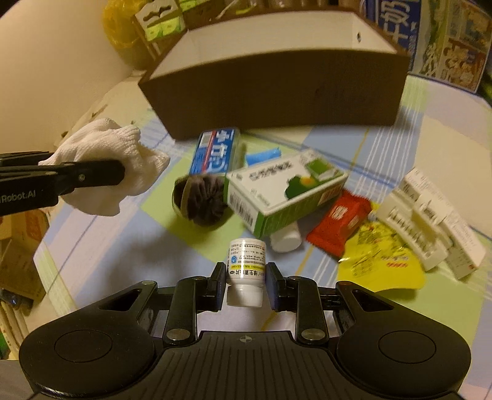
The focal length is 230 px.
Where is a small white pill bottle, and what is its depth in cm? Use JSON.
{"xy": [246, 253], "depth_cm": 13.4}
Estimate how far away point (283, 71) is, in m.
0.219
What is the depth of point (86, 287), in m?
0.246
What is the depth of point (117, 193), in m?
0.166
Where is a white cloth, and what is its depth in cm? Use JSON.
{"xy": [101, 139], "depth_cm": 13.6}
